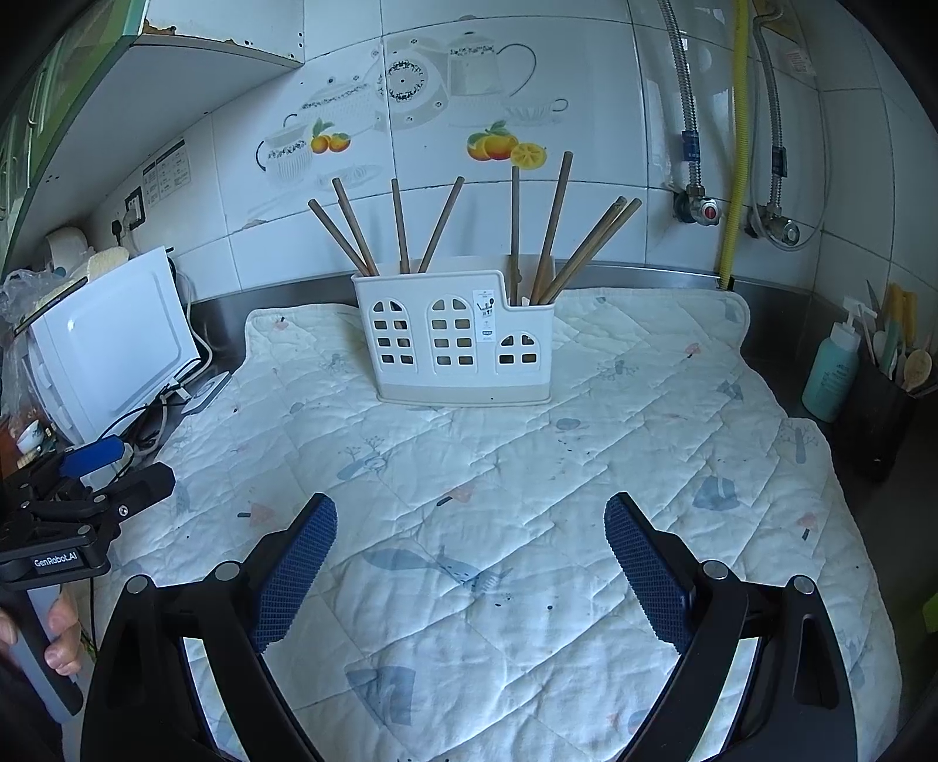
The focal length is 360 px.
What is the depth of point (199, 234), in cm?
48.5
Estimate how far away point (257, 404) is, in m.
0.42
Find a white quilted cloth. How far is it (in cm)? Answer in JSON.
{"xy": [470, 617], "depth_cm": 19.3}
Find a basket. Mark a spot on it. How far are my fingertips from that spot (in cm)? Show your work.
Where the fingertips would meet: pixel (470, 497), depth ~ 12.9 cm
Basket: pixel (444, 334), depth ~ 34.0 cm
Ahead = object depth - fingertip depth = 34.0 - 12.9 = 21.1 cm
Right of the fingertips ~ -2.3 cm
Down from the fingertips ~ -9.7 cm
Distance = sqrt(ahead**2 + right**2 + down**2) = sqrt(21.1**2 + (-2.3)**2 + (-9.7)**2) = 23.3 cm
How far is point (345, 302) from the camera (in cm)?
50.2
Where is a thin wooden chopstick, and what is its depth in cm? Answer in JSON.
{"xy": [337, 183], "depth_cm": 27.5}
